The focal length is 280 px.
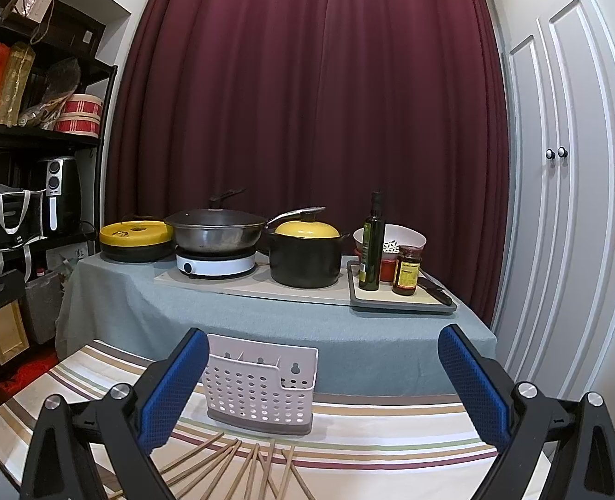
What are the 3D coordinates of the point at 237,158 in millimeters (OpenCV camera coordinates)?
(-299, -390, 1138)

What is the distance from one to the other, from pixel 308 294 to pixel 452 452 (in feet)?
1.737

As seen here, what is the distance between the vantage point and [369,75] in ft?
3.137

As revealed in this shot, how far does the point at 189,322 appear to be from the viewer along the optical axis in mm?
663

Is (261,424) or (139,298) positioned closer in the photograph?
(261,424)

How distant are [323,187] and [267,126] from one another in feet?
1.139

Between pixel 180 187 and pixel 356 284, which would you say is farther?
pixel 180 187

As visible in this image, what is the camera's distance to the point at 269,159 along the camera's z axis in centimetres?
111.1

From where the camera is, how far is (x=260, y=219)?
33.10 inches

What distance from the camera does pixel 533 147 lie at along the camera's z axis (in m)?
0.769

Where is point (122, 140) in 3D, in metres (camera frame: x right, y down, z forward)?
(-0.877, -0.513, 1.055)

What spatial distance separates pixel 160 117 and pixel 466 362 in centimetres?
140.6

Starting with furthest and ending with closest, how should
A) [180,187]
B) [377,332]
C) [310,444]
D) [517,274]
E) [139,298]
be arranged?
[180,187], [517,274], [139,298], [377,332], [310,444]

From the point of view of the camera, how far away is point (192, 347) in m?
0.097

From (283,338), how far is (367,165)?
2.433ft

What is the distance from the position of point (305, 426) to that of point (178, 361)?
410mm

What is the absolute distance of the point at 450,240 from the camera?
1043 millimetres

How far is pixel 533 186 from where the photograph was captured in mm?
788

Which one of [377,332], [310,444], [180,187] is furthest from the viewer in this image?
[180,187]

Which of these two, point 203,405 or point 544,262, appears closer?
point 203,405

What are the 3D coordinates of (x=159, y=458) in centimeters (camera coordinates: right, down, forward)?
(-23.3, 31.6, 30.0)

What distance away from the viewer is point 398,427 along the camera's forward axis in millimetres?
416

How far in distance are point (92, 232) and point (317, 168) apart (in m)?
1.001
